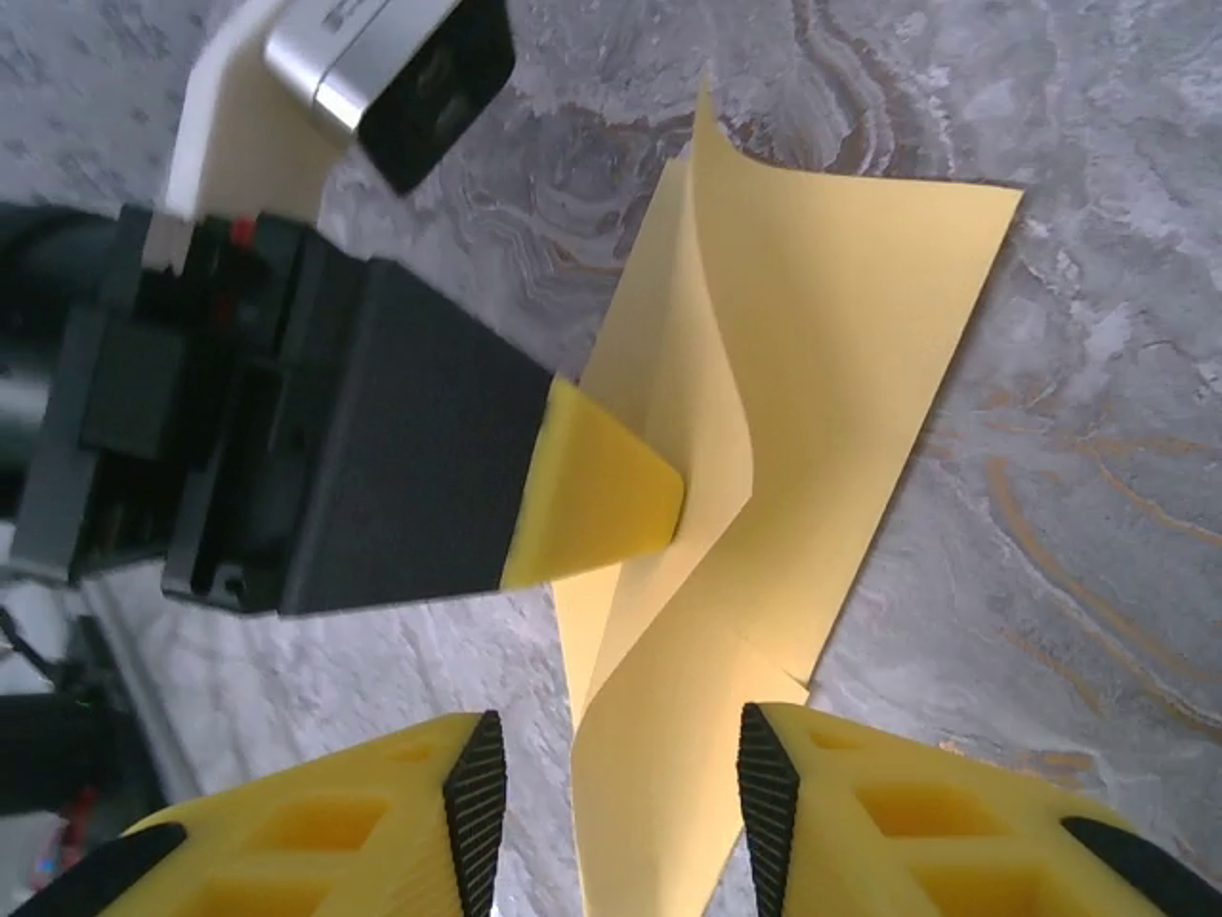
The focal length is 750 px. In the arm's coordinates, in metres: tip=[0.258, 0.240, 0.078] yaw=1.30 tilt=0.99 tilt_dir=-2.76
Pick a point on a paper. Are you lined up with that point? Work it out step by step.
Paper: at (791, 306)
Going straight down, the gripper lands at: (857, 717)
Gap right in the picture ≈ -0.004 m
Gap up in the picture ≈ 0.086 m
Picture right, in the arm's axes = (cos(yaw), sin(yaw)) = (cos(1.30), sin(1.30)) = (0.267, 0.964)
Picture up, in the arm's axes = (-sin(yaw), cos(yaw)) = (-0.964, 0.267)
Move = gap right × picture right + gap up × picture up = -0.004 × (0.267, 0.964) + 0.086 × (-0.964, 0.267) = (-0.084, 0.019) m
Target = tip + move = (0.258, 0.240) + (-0.084, 0.019) = (0.174, 0.259) m
Distance to move = √((-0.084)² + 0.019²) = 0.086 m
Lined up (within 0.02 m)? 0.086 ≥ 0.02, so no
